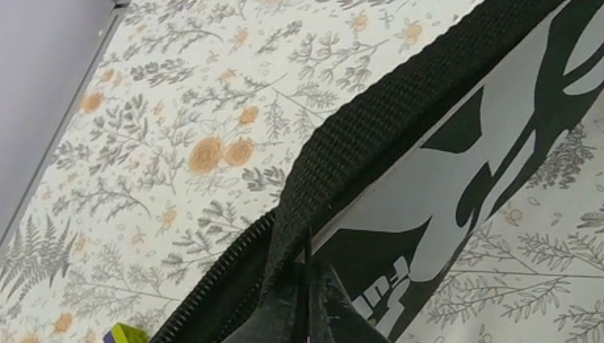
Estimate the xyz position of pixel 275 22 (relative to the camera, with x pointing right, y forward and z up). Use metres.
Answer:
(-0.027, 0.581, 0.148)

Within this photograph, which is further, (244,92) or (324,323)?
(244,92)

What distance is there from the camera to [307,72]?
52.4cm

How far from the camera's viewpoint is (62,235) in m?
0.598

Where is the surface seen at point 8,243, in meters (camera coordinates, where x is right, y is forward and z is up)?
(-0.333, 0.643, -0.082)

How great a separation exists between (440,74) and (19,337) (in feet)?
1.833

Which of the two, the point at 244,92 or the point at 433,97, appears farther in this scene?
the point at 244,92

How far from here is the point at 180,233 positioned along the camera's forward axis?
512mm

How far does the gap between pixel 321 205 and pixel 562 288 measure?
0.261 meters

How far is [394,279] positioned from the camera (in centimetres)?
19.1

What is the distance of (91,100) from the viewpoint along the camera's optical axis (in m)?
0.689

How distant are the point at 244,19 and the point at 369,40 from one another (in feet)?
0.541

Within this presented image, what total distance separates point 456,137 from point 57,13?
2.438 ft

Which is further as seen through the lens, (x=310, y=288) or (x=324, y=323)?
(x=310, y=288)

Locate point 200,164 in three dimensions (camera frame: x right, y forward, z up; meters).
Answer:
(-0.096, 0.540, 0.006)

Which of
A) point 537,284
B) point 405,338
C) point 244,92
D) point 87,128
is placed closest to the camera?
point 537,284

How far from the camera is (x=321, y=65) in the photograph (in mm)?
521

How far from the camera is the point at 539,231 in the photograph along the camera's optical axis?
0.354 meters

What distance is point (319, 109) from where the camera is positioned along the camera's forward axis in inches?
19.52

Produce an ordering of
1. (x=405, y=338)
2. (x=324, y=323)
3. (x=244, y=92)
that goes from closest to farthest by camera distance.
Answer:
(x=324, y=323) < (x=405, y=338) < (x=244, y=92)

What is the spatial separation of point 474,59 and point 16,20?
73.4cm

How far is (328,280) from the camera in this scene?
0.411ft

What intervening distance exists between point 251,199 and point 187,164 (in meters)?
0.096
